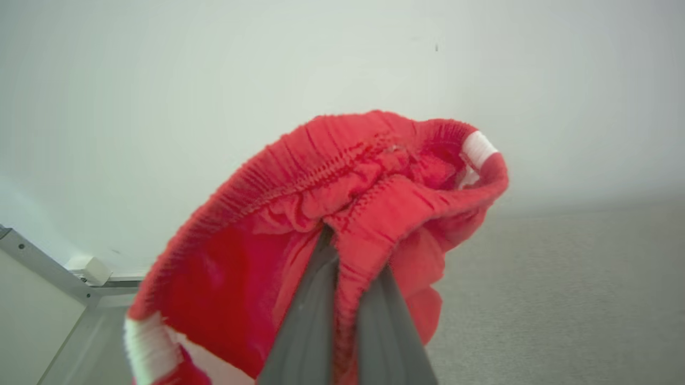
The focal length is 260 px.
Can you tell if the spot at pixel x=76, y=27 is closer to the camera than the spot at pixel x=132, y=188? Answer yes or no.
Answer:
yes
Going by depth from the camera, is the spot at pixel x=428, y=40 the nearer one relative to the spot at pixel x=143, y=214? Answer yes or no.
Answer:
yes
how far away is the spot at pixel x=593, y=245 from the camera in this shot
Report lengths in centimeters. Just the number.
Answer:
37.2
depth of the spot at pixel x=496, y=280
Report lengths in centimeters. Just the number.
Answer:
34.3
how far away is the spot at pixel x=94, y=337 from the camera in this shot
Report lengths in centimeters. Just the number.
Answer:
75.8
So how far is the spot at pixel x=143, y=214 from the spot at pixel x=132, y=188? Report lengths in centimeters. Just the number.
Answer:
8.1
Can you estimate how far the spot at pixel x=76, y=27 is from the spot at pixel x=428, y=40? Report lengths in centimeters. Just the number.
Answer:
55.6
